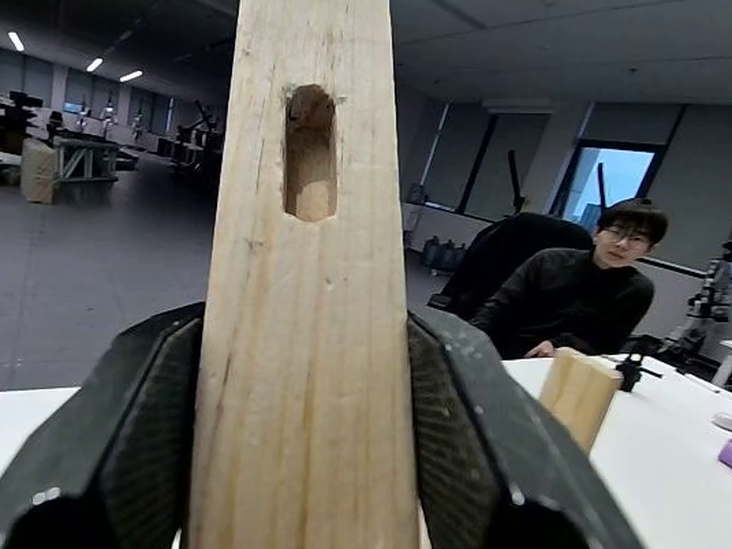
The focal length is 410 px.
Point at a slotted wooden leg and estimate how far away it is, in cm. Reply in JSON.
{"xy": [305, 473], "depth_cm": 7.1}
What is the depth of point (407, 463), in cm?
7.3
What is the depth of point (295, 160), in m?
0.095
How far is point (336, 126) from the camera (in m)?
0.090
